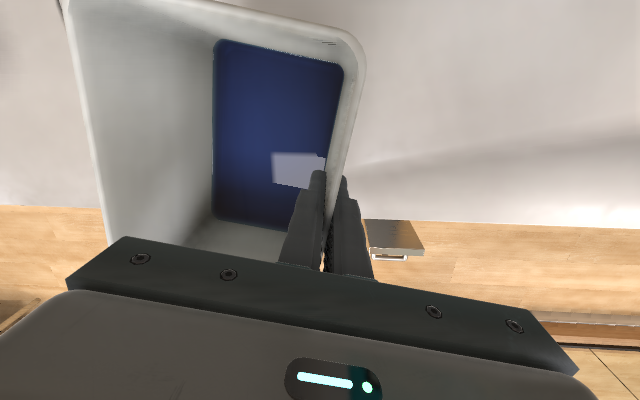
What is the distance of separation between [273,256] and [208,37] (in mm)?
198

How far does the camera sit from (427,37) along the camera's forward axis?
27.0cm

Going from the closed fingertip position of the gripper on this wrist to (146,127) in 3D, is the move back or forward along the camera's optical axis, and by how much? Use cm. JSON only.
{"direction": "back", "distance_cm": 4.9}

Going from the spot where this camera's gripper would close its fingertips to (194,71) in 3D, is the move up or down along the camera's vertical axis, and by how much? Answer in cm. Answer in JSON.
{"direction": "up", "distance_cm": 8.9}

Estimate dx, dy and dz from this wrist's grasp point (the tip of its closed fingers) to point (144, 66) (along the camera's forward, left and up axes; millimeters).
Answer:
(-61, 106, 65)

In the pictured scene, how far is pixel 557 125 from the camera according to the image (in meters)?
0.300

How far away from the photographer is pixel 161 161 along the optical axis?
180 millimetres

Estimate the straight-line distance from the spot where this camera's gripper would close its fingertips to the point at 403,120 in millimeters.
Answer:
160

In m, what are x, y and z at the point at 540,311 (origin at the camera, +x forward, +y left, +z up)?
(1.606, -1.382, -0.699)

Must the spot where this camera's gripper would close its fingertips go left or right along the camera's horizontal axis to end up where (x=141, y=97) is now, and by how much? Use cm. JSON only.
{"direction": "left", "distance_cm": 11.0}

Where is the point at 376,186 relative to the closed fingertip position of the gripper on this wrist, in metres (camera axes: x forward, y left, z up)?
(0.136, -0.070, 0.007)

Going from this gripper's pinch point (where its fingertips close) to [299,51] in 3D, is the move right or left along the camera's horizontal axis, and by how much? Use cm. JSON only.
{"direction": "left", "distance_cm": 2.1}

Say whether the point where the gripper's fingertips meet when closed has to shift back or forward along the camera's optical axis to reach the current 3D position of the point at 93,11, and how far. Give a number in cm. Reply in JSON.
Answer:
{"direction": "back", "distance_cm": 9.7}

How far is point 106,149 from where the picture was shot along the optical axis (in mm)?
132

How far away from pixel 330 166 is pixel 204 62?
144 millimetres

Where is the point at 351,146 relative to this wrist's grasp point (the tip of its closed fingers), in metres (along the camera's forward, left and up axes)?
(0.115, -0.034, 0.056)

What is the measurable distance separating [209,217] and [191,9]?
218 millimetres

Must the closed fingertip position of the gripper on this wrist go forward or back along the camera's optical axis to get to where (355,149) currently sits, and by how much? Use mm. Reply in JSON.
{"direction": "forward", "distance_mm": 116}

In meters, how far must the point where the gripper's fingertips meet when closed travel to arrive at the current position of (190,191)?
0.125

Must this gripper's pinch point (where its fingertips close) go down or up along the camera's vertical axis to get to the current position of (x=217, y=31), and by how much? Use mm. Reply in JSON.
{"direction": "up", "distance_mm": 101}
